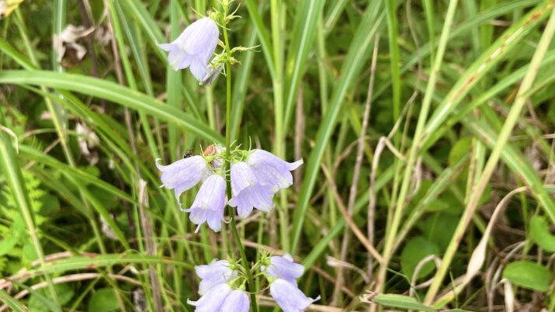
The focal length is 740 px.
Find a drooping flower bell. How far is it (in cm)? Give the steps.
Position in the image: (194, 48)
Opposite edges: (183, 69), (210, 19)
Apparent span = √((210 − 183)² + (69 − 19)²) = 57 px
Physical span ≈ 1.9 cm
Distance = focal length × physical span / apparent span = 740 × 1.9 / 57 = 24.7 cm
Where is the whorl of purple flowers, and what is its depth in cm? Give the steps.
Position in the image: (213, 187)
Opposite edges: (165, 187), (293, 179)
Apparent span = √((293 − 165)² + (187 − 179)²) = 128 px
Physical span ≈ 4.3 cm
Distance = focal length × physical span / apparent span = 740 × 4.3 / 128 = 24.9 cm
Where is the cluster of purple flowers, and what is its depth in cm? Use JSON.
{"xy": [245, 199], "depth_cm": 25.1}
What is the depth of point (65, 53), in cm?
40.2
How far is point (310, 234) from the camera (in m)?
0.46
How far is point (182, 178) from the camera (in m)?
0.25
